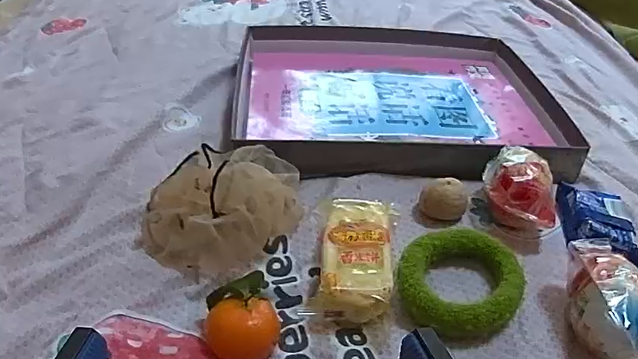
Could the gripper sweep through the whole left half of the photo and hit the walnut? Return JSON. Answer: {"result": "no"}
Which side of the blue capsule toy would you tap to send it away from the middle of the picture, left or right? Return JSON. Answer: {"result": "left"}
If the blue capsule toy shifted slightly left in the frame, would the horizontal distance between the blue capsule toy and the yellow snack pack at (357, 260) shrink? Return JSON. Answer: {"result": "yes"}
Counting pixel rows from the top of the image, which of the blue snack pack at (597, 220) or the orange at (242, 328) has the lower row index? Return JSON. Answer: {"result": "the blue snack pack"}
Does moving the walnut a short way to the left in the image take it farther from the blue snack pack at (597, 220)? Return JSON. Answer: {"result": "yes"}
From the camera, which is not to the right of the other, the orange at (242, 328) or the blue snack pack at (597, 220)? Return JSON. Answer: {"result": "the orange"}
